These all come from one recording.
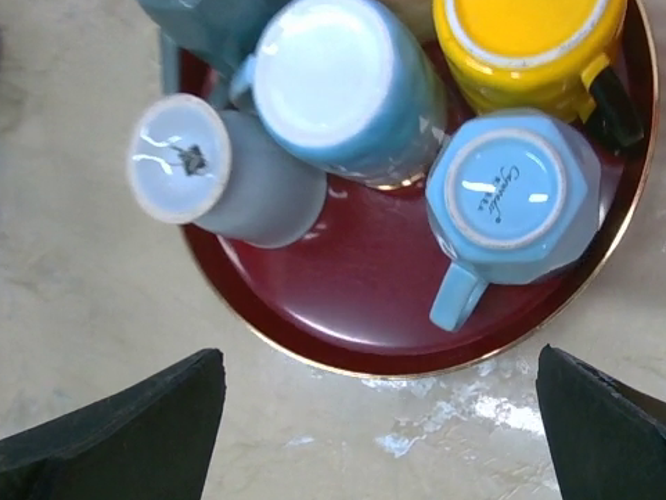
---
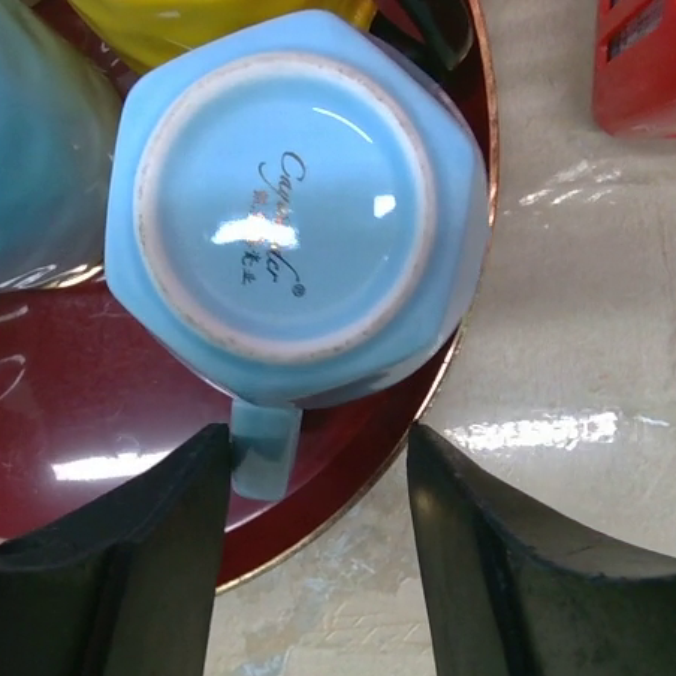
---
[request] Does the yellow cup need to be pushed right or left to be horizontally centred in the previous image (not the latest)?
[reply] left
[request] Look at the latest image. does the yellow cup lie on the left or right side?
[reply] left
